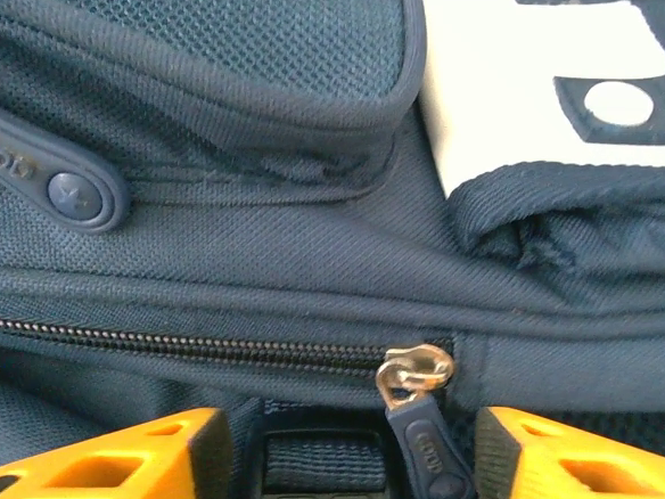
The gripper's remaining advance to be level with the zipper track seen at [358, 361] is 3 centimeters.
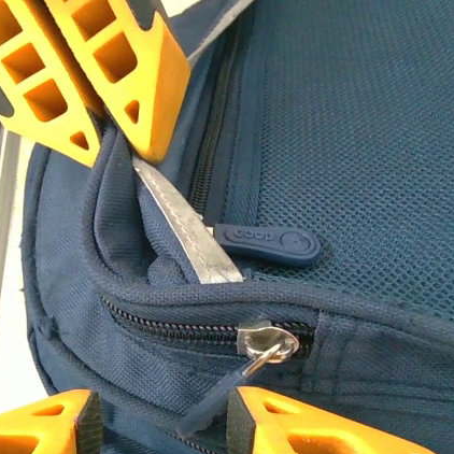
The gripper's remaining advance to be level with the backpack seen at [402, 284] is 3 centimeters.
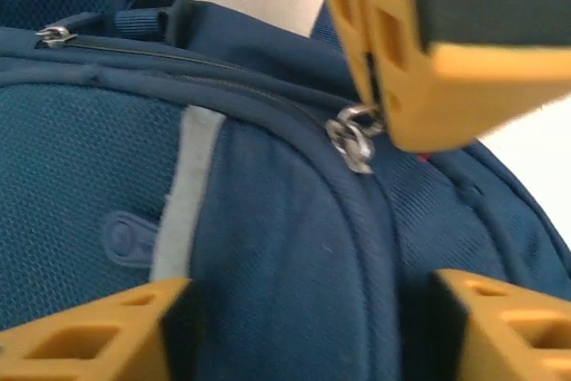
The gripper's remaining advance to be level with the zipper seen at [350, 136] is 2 centimeters.
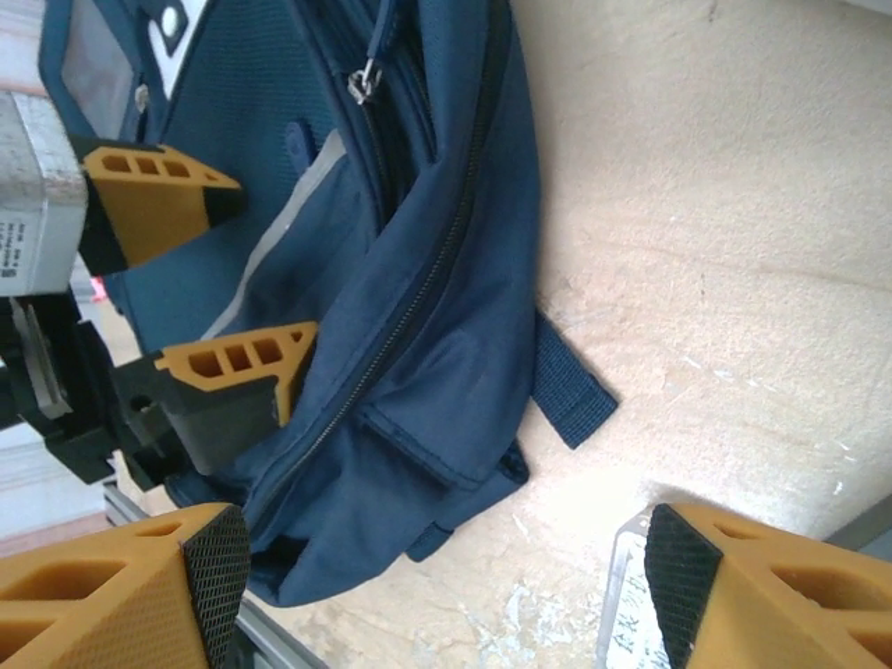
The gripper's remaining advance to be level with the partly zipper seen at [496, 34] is 12 centimeters.
